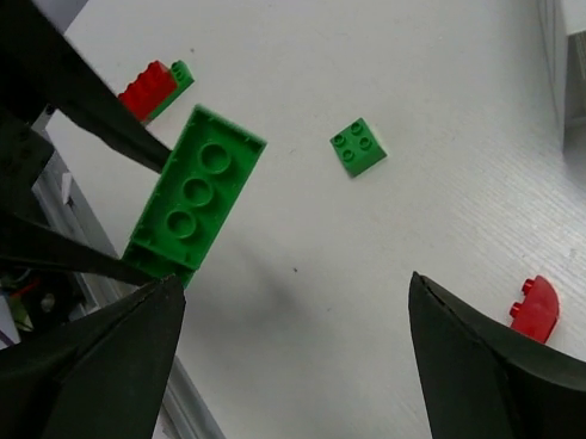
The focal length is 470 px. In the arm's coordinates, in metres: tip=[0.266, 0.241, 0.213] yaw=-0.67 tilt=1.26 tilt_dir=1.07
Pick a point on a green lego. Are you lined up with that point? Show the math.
Green lego: pixel (358, 149)
Where the gripper would land if lowered vertically: (437, 345)
Offset right in the image ≈ -0.044 m
Offset up in the image ≈ 0.147 m
Image right, in the arm's axes = (cos(yaw), sin(yaw)) = (cos(-0.67), sin(-0.67)) = (0.784, -0.621)
Image up, in the arm's axes = (-sin(yaw), cos(yaw)) = (0.621, 0.784)
Move = offset right * image right + offset up * image up = -0.044 * (0.784, -0.621) + 0.147 * (0.621, 0.784) = (0.057, 0.143) m
Goal = tip + move = (0.266, 0.241) + (0.057, 0.143) = (0.323, 0.384) m
Length of the move = sqrt(0.057^2 + 0.143^2) = 0.154 m
Lined up (within 0.02 m)? 0.154 >= 0.02, so no
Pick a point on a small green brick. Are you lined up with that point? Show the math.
Small green brick: pixel (184, 78)
Where the gripper would land if lowered vertically: (437, 345)
Offset right in the image ≈ -0.243 m
Offset up in the image ≈ 0.284 m
Image right, in the arm's axes = (cos(yaw), sin(yaw)) = (cos(-0.67), sin(-0.67)) = (0.784, -0.621)
Image up, in the arm's axes = (-sin(yaw), cos(yaw)) = (0.621, 0.784)
Move = offset right * image right + offset up * image up = -0.243 * (0.784, -0.621) + 0.284 * (0.621, 0.784) = (-0.014, 0.374) m
Goal = tip + move = (0.266, 0.241) + (-0.014, 0.374) = (0.252, 0.615) m
Length of the move = sqrt((-0.014)^2 + 0.374^2) = 0.374 m
Lined up (within 0.02 m)? 0.374 >= 0.02, so no
